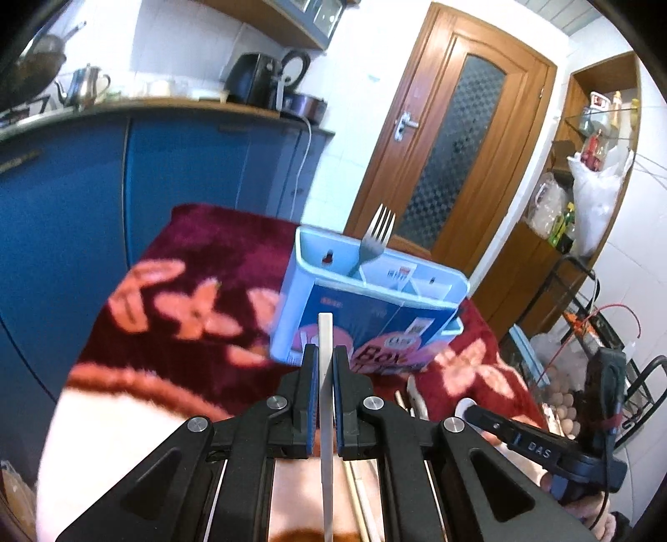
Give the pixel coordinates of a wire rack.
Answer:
(584, 313)

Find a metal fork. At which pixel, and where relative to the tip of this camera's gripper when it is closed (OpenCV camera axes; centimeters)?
(375, 238), offset (4.4, -7.8, 10.0)

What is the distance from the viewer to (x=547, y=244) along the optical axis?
78.3 centimetres

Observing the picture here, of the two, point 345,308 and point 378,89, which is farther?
point 378,89

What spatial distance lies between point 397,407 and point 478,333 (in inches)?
15.37

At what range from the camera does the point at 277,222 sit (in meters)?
0.48

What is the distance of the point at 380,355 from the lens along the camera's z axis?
228 mm

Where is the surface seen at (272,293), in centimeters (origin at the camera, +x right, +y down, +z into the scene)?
(-6.7, 1.0, 30.8)

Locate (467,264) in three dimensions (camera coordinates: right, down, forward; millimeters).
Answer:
(872, -133, 1434)

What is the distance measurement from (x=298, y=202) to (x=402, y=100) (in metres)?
0.87

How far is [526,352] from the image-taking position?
487 millimetres

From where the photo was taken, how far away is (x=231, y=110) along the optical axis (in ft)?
1.82

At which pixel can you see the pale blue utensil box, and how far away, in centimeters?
(375, 309), 18.3 centimeters

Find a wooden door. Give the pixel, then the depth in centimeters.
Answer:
(459, 146), 114.6 centimeters

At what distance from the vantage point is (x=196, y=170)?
597 millimetres

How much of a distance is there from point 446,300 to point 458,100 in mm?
1396

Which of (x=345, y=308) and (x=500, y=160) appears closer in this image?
(x=345, y=308)

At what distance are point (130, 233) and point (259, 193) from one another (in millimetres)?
615

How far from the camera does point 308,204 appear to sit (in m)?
1.61

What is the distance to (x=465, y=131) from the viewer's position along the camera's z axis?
1.09 m

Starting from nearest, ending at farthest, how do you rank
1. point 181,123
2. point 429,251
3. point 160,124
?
1. point 160,124
2. point 181,123
3. point 429,251

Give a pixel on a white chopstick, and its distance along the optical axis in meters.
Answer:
[325, 334], 0.121 meters
